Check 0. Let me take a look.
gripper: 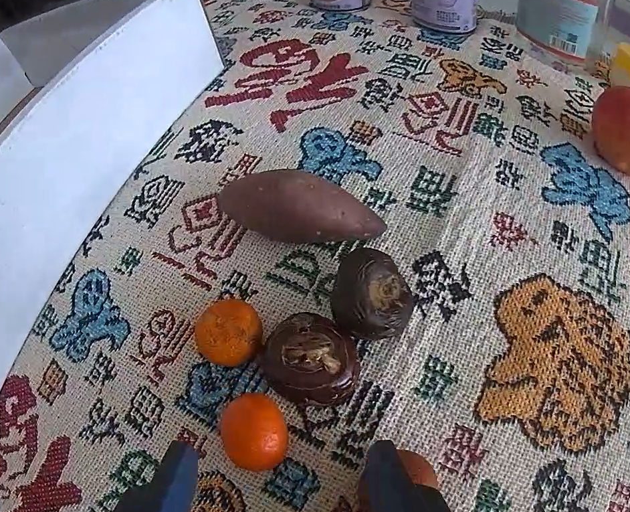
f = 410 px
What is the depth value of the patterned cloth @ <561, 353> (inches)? approximately 6.9 inches
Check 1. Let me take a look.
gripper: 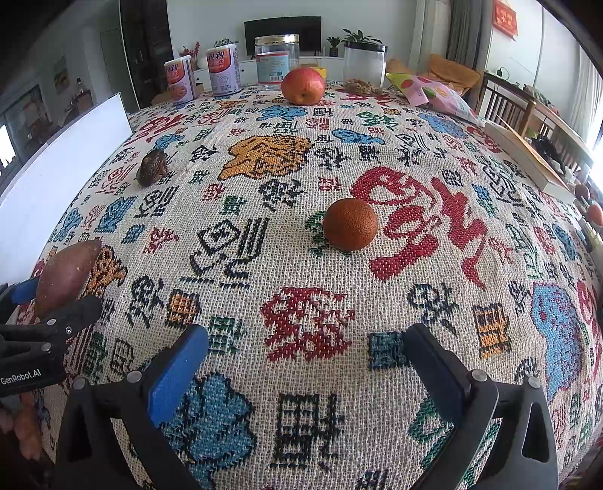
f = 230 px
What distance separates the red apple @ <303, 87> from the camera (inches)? approximately 10.6 inches
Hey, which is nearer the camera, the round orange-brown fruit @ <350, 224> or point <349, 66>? the round orange-brown fruit @ <350, 224>
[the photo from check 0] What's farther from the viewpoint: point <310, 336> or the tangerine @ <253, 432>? point <310, 336>
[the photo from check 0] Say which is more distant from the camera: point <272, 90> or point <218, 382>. point <272, 90>
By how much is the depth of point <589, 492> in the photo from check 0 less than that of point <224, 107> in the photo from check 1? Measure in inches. 7.4 inches
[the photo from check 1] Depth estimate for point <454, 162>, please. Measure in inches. approximately 7.6 inches
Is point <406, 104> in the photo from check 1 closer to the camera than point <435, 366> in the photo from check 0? no
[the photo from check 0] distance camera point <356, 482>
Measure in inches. approximately 6.2 inches
